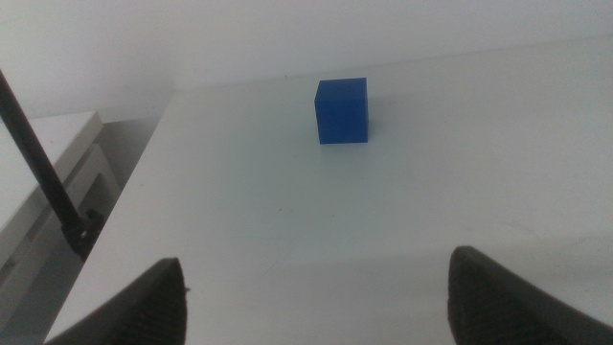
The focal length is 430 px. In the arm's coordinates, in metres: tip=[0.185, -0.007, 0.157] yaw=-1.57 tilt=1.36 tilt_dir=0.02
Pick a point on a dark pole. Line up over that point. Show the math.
Dark pole: pixel (38, 164)
Where the gripper would land: below the image
Offset right in the image: about -0.265 m
Offset up in the image: about 0.265 m
Image right, in the arm's axes = (cos(yaw), sin(yaw)) = (cos(-1.57), sin(-1.57)) = (0.001, -1.000)
Image up, in the arm's axes = (-sin(yaw), cos(yaw)) = (1.000, 0.001)
Move = offset right * image right + offset up * image up = -0.265 * (0.001, -1.000) + 0.265 * (1.000, 0.001) = (0.265, 0.265) m
New position = tip + move = (0.185, -0.007) + (0.265, 0.265) = (0.450, 0.258) m
Length of the move = sqrt(0.265^2 + 0.265^2) = 0.375 m
Lined up before the move (within 0.02 m)? 0.375 >= 0.02, so no
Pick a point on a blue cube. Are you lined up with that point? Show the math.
Blue cube: pixel (342, 109)
Where the gripper would land: below the image
Offset right in the image: about 0.023 m
Offset up in the image: about 0.291 m
Image right, in the arm's axes = (cos(yaw), sin(yaw)) = (cos(-1.57), sin(-1.57)) = (0.001, -1.000)
Image up, in the arm's axes = (-sin(yaw), cos(yaw)) = (1.000, 0.001)
Move = offset right * image right + offset up * image up = 0.023 * (0.001, -1.000) + 0.291 * (1.000, 0.001) = (0.291, -0.023) m
New position = tip + move = (0.185, -0.007) + (0.291, -0.023) = (0.476, -0.030) m
Length of the move = sqrt(0.291^2 + (-0.023)^2) = 0.292 m
Lined up (within 0.02 m)? 0.292 >= 0.02, so no
